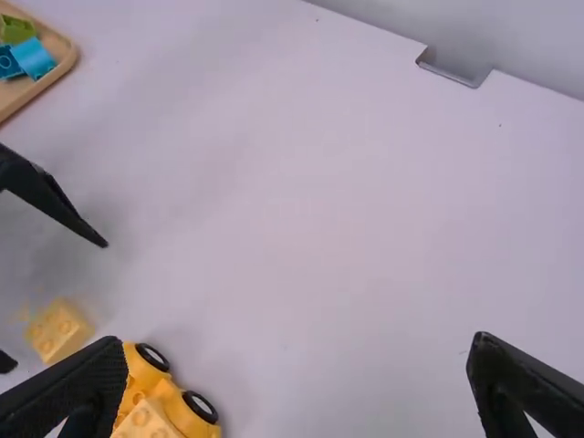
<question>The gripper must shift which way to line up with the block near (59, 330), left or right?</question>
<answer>left</answer>
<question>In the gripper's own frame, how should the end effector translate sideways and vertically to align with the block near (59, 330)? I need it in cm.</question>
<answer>left by 16.7; down by 10.6</answer>
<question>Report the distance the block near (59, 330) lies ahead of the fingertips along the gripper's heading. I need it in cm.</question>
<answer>12.3</answer>
